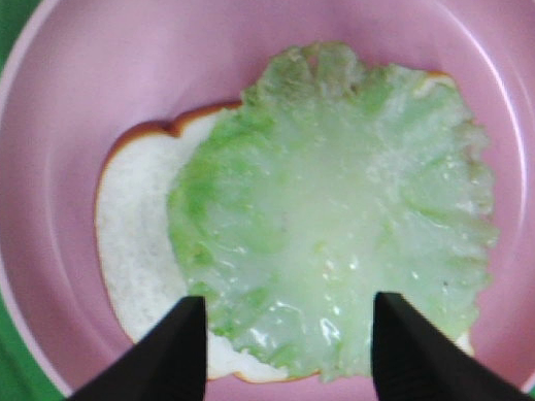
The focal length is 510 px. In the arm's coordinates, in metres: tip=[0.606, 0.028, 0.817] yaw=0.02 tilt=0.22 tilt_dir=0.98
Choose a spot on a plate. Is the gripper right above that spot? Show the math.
Plate: at (123, 49)
Where the gripper would land: (264, 260)
Error right in the picture ≈ -0.047 m
Error up in the picture ≈ 0.070 m
Picture right, in the arm's axes = (cos(yaw), sin(yaw)) = (cos(0.02), sin(0.02)) = (1.000, 0.020)
Picture up, in the arm's axes = (-sin(yaw), cos(yaw)) = (-0.020, 1.000)
Move = error right × picture right + error up × picture up = -0.047 × (1.000, 0.020) + 0.070 × (-0.020, 1.000) = (-0.048, 0.069) m
Goal = tip + move = (0.606, 0.028) + (-0.048, 0.069) = (0.558, 0.097) m
Length of the move = √((-0.048)² + 0.069²) = 0.084 m
Lined up (within 0.02 m)? 0.084 ≥ 0.02, so no
